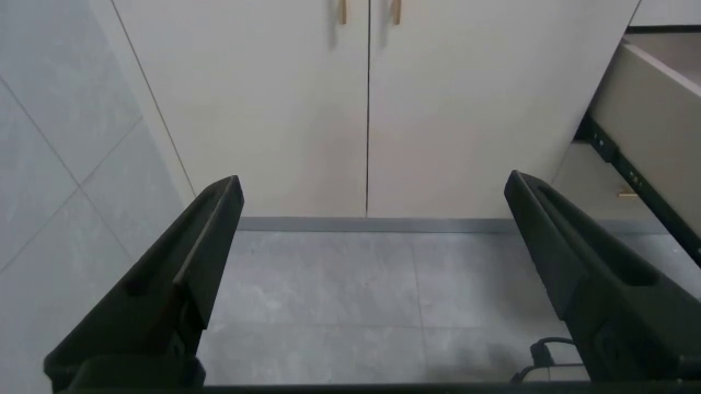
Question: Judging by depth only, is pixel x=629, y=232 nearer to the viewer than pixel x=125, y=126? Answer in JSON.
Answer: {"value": false}

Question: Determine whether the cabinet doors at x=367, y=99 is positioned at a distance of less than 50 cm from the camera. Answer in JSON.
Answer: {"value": false}

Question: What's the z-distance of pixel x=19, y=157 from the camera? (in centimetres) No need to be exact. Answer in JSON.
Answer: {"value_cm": 44}

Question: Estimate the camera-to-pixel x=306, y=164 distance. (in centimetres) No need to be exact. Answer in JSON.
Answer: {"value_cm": 79}

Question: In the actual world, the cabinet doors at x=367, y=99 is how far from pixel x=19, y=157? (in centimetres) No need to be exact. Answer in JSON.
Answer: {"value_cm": 53}

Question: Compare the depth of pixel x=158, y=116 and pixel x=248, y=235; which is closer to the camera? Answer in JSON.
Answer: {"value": "pixel x=158, y=116"}

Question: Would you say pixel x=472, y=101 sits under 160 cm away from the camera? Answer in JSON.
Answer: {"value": true}

